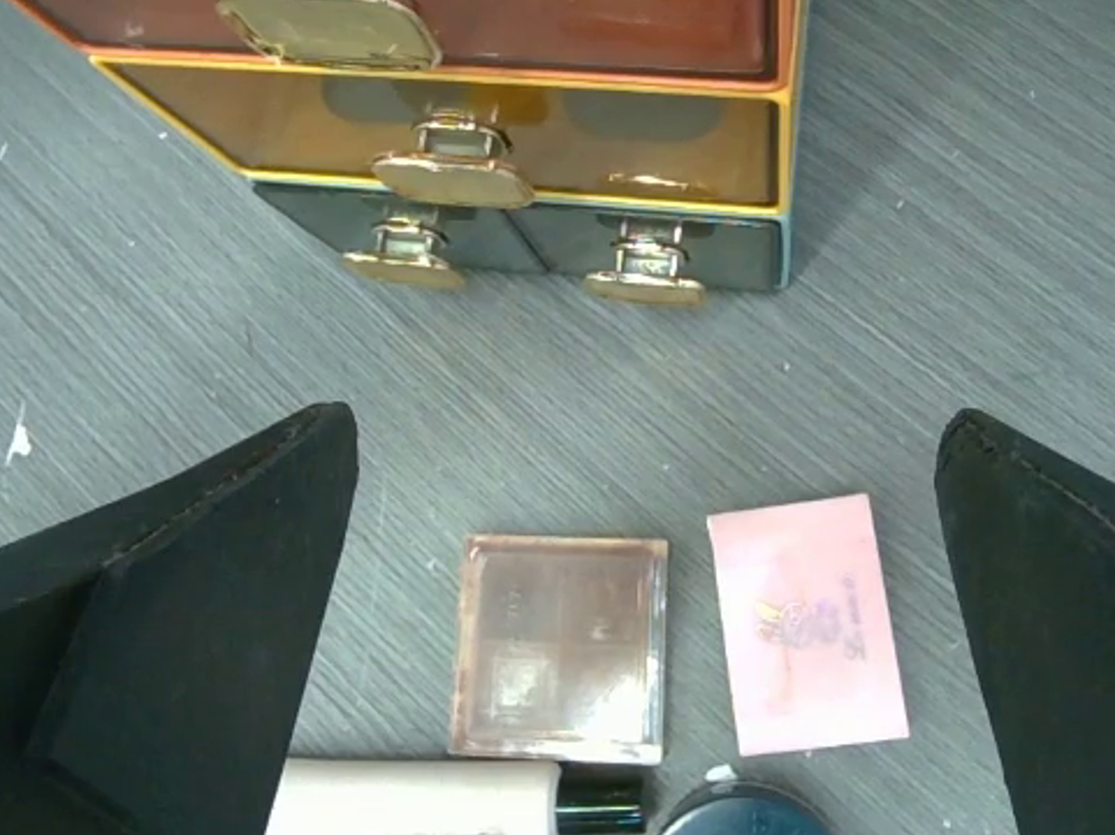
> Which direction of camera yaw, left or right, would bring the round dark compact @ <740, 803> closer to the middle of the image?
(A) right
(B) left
A
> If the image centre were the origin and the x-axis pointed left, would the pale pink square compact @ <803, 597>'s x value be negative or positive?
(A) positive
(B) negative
B
